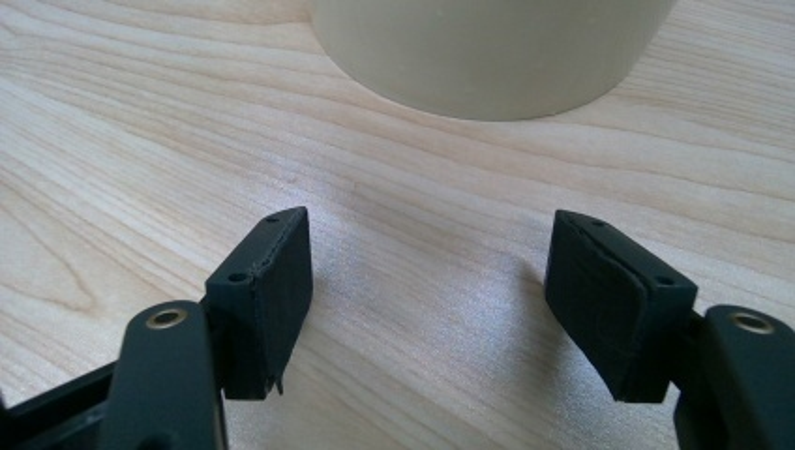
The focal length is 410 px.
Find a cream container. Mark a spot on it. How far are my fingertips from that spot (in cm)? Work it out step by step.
Where the fingertips would meet: at (428, 248), depth ≈ 11.2 cm
Cream container: at (488, 51), depth ≈ 11.2 cm
Forward = object depth - fingertip depth = 11.2 - 11.2 = 0.0 cm
Right of the fingertips ≈ 1.7 cm
Down from the fingertips ≈ -5.4 cm
Straight-line distance = √(forward² + right² + down²) = √(0.0² + 1.7² + (-5.4)²) = 5.7 cm
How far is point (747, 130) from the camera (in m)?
0.134
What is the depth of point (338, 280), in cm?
10.8
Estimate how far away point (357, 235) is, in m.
0.114
